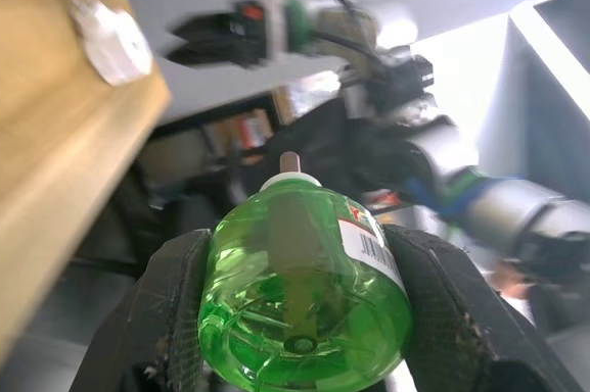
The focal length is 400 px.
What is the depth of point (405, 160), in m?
0.366
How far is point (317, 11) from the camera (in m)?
0.388
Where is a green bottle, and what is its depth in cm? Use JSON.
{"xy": [305, 312], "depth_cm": 7.4}
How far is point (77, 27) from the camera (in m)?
0.347
